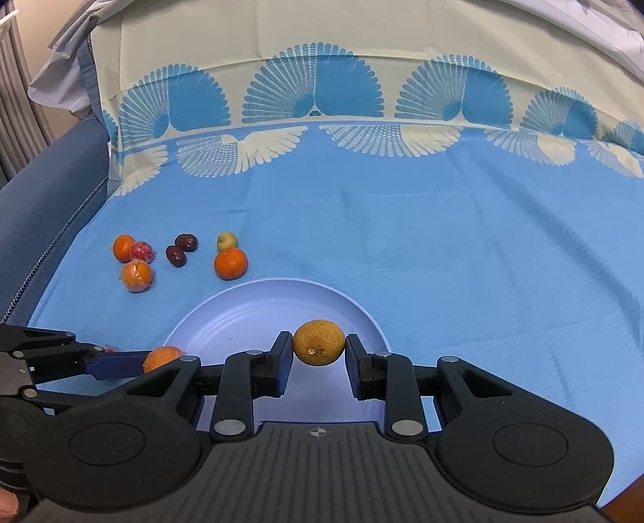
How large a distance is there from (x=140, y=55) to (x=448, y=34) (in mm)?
620

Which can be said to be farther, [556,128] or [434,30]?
[556,128]

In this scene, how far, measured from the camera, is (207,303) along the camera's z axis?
26.6cm

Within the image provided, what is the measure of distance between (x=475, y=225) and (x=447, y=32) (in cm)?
41.6

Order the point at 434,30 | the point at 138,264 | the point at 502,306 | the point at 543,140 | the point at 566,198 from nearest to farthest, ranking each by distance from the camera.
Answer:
the point at 502,306 → the point at 138,264 → the point at 566,198 → the point at 434,30 → the point at 543,140

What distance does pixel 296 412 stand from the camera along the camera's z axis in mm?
211

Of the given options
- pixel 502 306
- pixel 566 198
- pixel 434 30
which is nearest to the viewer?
pixel 502 306

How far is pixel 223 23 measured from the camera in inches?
16.06

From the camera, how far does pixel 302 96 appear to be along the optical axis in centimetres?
50.8

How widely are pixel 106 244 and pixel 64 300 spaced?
0.117 m

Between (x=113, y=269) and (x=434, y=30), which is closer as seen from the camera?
(x=113, y=269)

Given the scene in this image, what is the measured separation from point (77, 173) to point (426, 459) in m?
0.650

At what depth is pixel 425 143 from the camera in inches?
18.51

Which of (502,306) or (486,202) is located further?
(486,202)

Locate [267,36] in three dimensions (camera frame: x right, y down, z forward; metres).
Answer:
(-0.097, -0.434, 0.431)

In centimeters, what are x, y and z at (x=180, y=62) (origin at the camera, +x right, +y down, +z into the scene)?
(-27.5, -41.1, 44.7)

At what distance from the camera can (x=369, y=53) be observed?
45.2 cm

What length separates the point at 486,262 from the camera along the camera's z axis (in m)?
0.290

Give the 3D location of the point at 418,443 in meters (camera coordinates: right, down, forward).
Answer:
(0.021, 0.036, 0.052)

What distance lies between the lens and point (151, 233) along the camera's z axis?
1.311ft

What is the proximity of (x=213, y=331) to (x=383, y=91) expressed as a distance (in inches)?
20.20

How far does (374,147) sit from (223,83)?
32.0cm

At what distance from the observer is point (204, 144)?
546 mm
